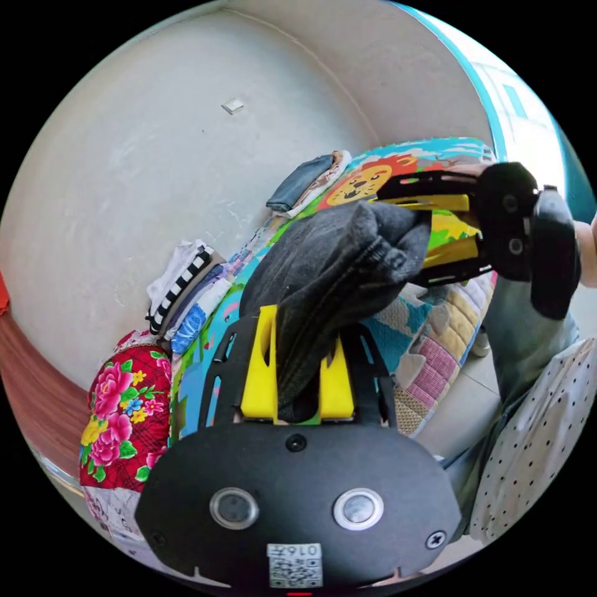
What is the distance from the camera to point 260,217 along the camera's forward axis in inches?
38.68

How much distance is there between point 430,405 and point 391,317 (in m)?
0.139

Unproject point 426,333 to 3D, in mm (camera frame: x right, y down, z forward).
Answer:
(167, 38, 193)

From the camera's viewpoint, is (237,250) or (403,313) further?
(237,250)

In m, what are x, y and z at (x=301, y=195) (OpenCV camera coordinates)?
(0.004, -0.479, 0.686)

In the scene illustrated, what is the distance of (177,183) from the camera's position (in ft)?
2.158

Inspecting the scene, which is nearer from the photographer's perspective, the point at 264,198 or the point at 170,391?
the point at 170,391

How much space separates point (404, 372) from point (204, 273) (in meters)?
0.729

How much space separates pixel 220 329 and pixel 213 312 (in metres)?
0.165

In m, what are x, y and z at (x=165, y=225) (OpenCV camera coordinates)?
(-0.725, -0.422, 0.713)

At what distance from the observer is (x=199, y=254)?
62.2cm

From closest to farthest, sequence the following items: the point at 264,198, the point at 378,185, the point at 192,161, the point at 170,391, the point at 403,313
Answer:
1. the point at 403,313
2. the point at 378,185
3. the point at 170,391
4. the point at 192,161
5. the point at 264,198

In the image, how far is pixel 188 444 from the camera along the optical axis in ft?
0.132

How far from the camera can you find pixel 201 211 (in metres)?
0.795

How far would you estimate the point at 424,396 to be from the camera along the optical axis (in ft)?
0.588

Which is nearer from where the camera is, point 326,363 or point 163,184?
point 326,363

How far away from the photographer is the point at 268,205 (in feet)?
2.830

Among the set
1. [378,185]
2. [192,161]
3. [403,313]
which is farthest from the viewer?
[192,161]

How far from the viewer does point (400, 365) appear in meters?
0.191

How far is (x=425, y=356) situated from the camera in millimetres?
189

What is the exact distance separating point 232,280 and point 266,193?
60.8cm

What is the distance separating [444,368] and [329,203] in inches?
24.10

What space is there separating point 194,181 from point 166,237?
0.343 m
